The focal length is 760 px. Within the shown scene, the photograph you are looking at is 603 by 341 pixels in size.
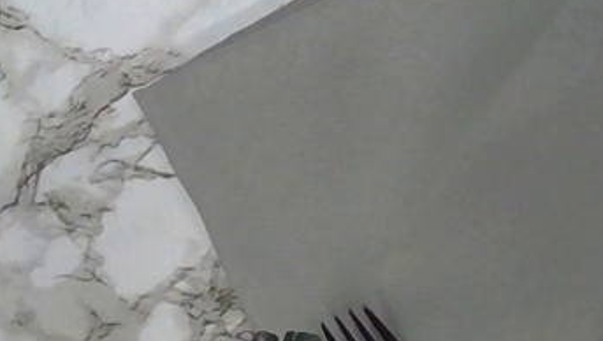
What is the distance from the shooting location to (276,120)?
0.264 metres

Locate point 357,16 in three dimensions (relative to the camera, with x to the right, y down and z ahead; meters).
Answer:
(0.019, -0.050, 0.255)

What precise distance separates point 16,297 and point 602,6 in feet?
0.799

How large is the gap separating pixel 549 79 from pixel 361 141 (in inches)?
2.51

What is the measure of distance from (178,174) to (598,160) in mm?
145

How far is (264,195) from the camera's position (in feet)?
0.889

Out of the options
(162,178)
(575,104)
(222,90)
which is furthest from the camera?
(162,178)

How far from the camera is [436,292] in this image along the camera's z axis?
0.263 meters

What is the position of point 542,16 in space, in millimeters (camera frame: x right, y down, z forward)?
(76, -48, 243)

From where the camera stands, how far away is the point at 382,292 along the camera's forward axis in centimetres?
26.8

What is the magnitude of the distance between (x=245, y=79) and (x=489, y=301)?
0.371 feet

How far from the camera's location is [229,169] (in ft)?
0.889

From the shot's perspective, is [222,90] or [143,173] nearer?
[222,90]

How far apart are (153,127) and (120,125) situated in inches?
0.63

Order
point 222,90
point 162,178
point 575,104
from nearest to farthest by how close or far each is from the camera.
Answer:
1. point 575,104
2. point 222,90
3. point 162,178

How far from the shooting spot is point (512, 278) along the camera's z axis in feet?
0.841

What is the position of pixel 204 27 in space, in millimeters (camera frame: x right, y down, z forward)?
(-33, -49, 274)

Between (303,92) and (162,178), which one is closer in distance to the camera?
(303,92)

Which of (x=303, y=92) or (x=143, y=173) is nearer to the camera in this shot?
(x=303, y=92)

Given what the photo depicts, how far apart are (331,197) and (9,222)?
13.2 cm

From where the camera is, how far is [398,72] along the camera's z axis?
0.835 feet

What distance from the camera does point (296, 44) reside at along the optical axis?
25.7 centimetres

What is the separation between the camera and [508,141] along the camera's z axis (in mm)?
250
